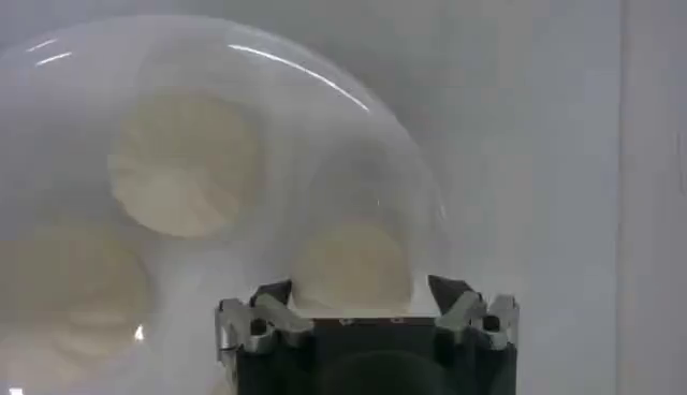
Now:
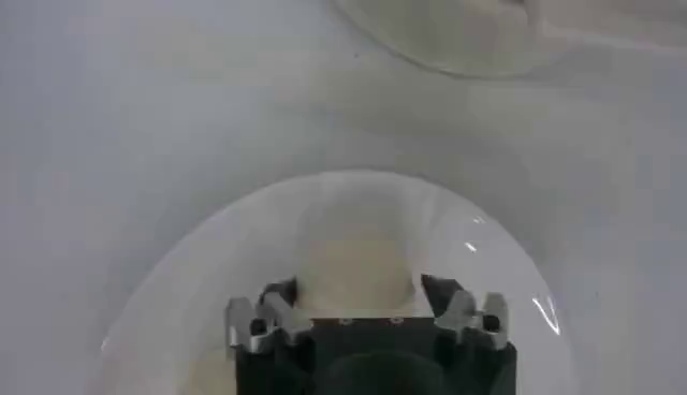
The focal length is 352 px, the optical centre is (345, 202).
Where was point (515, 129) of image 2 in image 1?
out of view
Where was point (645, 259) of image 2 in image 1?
[530, 126]
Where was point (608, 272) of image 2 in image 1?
[491, 140]
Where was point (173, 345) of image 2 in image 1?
out of view
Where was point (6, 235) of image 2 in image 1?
out of view
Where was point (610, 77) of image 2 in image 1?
out of view
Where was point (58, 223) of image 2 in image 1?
out of view
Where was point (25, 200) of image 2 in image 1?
out of view
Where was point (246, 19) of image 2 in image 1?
out of view
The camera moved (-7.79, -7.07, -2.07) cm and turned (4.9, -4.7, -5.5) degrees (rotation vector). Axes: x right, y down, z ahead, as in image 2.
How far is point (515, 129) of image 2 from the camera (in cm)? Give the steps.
Match in image 1: out of view, so can't triangulate
Depth ≈ 27.4 cm
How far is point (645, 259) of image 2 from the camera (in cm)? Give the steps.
Match in image 1: (530, 126)
Lens distortion: small
Without the rotation = (530, 126) rotated by (-4.9, 4.7, 5.5) degrees = (571, 174)
Disparity in y = 174 − 259 = -85 px
Pixels from centre = 174 − 202 = -28 px
Depth = (focal length × move down − pixels from centre × move ahead) ÷ disparity = (352 × (-7.07) − (-28) × (-2.07)) ÷ (-85) = (-2488.64 − 57.96) ÷ (-85) = -2546.6 ÷ (-85) = 30.0 cm
